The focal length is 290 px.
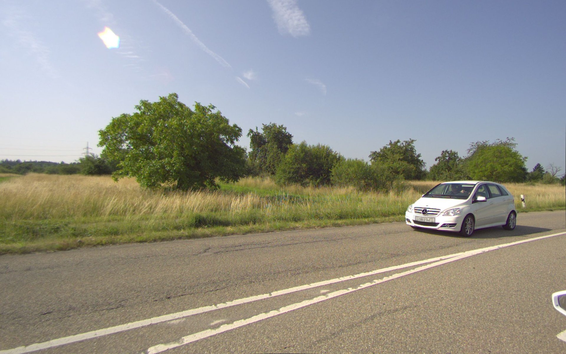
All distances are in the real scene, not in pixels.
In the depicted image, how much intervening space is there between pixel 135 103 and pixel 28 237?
15.0m

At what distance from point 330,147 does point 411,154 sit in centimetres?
2330

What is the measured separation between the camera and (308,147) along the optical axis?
35751 mm

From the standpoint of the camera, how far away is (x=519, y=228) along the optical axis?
9685 mm

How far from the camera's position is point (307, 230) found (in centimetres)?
841

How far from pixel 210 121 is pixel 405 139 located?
43709 mm

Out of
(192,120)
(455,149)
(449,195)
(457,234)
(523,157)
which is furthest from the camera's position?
(455,149)

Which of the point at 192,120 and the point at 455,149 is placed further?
the point at 455,149

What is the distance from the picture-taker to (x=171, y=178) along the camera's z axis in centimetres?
2336

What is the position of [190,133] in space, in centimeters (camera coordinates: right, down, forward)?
(-731, -342, 2249)

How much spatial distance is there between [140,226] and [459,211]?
9.58 m

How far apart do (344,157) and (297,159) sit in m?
6.43

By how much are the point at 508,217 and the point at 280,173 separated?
89.6 feet

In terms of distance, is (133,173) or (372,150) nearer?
(133,173)

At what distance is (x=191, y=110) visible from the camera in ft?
73.7

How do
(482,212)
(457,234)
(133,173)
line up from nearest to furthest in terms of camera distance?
(457,234) < (482,212) < (133,173)

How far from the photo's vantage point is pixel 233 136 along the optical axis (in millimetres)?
22945

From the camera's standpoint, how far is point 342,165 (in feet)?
108

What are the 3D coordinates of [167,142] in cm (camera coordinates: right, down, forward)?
(-849, -256, 2104)

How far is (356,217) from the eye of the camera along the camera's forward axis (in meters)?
10.6

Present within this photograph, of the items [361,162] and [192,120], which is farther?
[361,162]

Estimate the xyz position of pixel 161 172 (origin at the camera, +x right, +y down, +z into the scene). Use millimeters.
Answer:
(-7698, -382, 18038)

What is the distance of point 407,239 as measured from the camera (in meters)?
7.43
